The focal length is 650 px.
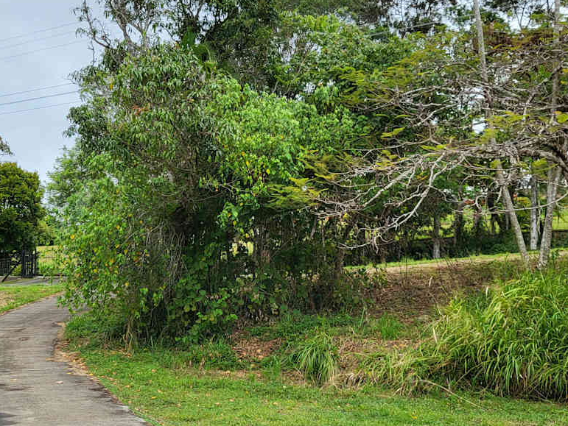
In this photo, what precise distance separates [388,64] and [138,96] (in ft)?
19.1

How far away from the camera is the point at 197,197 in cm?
1185

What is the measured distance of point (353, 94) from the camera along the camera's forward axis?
530 inches

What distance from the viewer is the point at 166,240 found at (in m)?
12.4

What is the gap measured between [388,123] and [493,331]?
6.14 meters

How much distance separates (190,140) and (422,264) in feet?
27.4

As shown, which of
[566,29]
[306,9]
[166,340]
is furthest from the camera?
[306,9]

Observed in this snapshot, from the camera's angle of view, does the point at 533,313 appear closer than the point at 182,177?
Yes

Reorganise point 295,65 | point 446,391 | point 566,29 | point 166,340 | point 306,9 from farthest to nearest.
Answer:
point 306,9 > point 295,65 > point 166,340 > point 566,29 > point 446,391

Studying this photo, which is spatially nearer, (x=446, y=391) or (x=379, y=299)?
(x=446, y=391)

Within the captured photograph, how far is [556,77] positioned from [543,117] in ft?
6.03

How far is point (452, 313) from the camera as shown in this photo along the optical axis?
10.3 m

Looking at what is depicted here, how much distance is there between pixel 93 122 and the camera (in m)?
14.1

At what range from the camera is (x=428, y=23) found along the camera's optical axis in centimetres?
2832

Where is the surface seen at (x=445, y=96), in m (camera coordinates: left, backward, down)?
(-3.30, -13.63, -2.38)

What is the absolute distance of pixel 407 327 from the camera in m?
11.5

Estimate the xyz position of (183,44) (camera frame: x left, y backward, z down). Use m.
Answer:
(1.80, -11.50, -2.98)

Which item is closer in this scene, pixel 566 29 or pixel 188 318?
pixel 566 29

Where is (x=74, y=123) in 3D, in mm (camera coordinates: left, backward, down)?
(6852, -20924, -2938)

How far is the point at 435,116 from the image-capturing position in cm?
1418

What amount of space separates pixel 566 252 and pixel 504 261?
11.3ft

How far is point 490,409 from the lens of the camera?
7.92 meters

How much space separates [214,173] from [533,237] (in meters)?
14.4
